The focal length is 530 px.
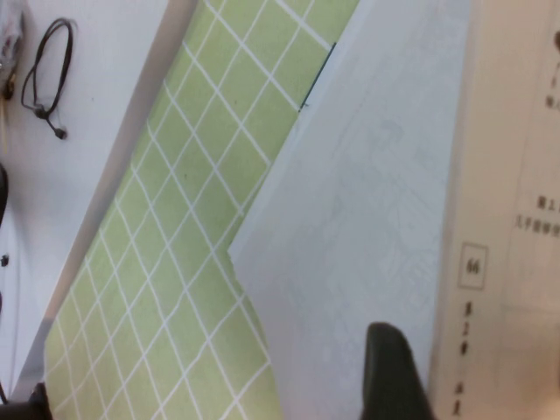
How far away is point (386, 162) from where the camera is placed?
0.252 meters

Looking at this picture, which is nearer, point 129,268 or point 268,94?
point 268,94

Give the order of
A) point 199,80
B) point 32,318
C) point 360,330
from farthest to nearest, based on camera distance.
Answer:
point 32,318 > point 199,80 > point 360,330

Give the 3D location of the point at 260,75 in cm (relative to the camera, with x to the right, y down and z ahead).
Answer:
(-1.3, -10.4, 37.9)

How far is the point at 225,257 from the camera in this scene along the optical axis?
1.242 feet

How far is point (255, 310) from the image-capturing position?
33.1 cm

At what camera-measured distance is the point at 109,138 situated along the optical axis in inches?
21.93

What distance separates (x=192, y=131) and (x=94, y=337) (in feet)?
0.742

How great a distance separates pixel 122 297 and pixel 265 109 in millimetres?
227

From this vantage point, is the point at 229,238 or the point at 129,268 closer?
the point at 229,238

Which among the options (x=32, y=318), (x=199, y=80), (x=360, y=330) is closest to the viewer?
(x=360, y=330)

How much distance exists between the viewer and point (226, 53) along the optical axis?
0.415 meters

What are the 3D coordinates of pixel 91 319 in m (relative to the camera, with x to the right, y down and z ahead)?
(-0.182, 0.096, 0.521)

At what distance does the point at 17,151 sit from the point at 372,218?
0.688m

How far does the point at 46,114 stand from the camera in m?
0.710

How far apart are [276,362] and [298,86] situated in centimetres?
17.5

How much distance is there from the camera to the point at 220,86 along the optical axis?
41.5cm

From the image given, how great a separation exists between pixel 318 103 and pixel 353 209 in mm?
88

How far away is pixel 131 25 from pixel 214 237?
0.290m

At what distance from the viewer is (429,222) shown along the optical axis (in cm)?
21.5

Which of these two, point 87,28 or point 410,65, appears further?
point 87,28

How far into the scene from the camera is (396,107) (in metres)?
0.257

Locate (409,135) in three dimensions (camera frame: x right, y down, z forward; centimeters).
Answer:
(6.0, -3.9, 24.3)
